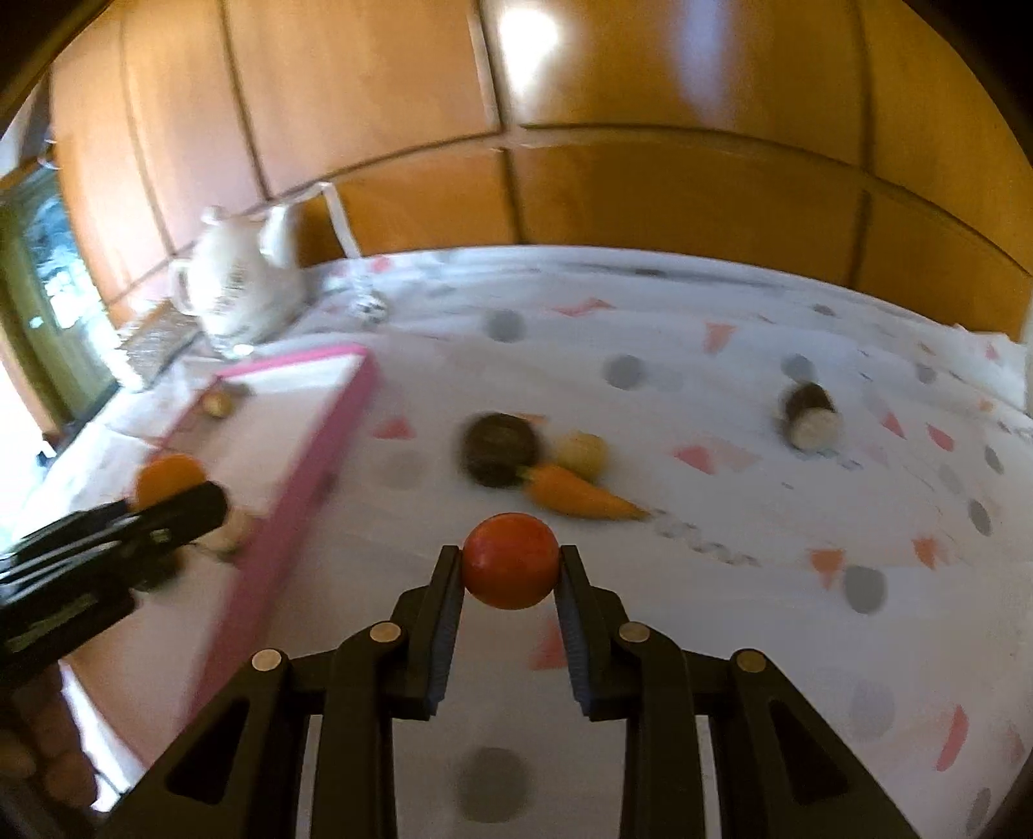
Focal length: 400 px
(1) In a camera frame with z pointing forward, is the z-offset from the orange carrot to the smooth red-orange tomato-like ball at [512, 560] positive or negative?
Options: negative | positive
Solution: negative
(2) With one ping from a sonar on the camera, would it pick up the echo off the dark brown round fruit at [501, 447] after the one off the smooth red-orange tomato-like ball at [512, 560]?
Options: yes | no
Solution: yes
